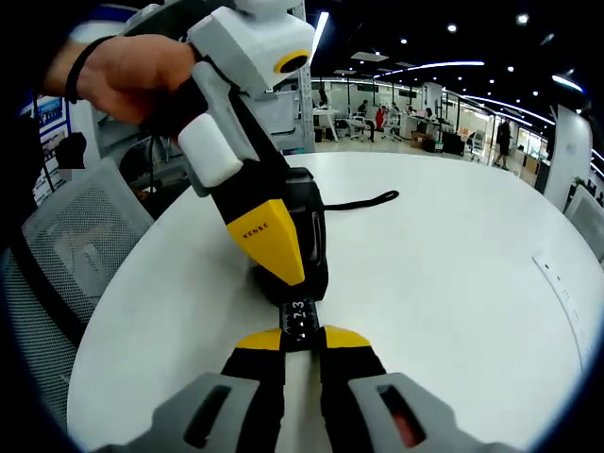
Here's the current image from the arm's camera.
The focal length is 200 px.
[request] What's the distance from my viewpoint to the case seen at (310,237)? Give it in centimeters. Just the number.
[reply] 12
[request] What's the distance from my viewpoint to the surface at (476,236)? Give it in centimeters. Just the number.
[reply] 19
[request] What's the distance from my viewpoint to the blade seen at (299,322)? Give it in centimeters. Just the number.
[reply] 12
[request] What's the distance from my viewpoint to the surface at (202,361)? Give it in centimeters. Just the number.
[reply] 11
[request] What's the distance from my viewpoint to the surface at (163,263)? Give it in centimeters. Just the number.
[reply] 19
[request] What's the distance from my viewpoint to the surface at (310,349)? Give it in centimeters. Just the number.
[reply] 11
